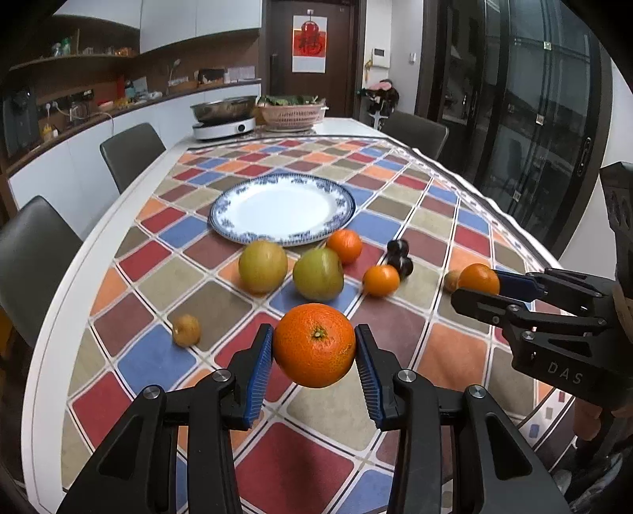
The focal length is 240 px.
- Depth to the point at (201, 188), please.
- 43.0 cm
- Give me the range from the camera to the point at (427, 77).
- 133.6 cm
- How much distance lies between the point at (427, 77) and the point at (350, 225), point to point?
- 197.8 cm
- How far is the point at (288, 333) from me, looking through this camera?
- 10.1 cm
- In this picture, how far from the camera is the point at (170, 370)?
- 17.1 cm
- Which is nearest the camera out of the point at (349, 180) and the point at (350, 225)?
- the point at (350, 225)
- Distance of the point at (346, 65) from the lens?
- 179.9 cm
